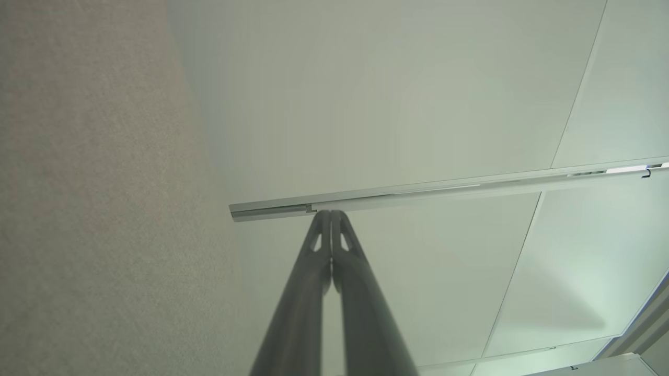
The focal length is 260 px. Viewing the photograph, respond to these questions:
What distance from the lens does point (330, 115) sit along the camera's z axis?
66.2cm

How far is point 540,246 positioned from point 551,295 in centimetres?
36.1

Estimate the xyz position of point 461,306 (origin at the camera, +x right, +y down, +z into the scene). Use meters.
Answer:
(0.549, 0.464, 1.084)

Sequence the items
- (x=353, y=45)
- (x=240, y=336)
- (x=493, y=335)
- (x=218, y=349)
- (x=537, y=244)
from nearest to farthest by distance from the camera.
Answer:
(x=218, y=349), (x=240, y=336), (x=353, y=45), (x=537, y=244), (x=493, y=335)

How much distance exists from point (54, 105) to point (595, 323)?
2091mm

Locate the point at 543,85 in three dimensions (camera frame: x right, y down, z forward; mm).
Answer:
(562, -303, 660)

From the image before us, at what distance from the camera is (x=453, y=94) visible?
66.0 centimetres

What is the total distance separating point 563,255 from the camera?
100.5 centimetres

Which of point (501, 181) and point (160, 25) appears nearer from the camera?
point (160, 25)

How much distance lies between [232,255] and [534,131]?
0.858m

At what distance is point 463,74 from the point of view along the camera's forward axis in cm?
63.8

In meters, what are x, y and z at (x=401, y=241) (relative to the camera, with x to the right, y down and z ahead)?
(0.233, 0.149, 0.888)

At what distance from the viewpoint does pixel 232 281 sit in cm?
38.2

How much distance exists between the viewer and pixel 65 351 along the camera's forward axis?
0.134 meters

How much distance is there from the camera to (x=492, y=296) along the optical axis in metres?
1.075

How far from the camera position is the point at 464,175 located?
0.780 meters

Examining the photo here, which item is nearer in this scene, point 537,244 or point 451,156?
point 451,156

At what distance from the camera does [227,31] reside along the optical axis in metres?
0.547

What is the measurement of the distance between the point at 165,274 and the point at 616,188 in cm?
133.5

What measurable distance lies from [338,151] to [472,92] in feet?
1.255

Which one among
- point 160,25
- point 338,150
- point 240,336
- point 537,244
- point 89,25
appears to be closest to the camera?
point 89,25

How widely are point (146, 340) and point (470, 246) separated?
980 mm

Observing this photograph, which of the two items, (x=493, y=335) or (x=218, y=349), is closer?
(x=218, y=349)
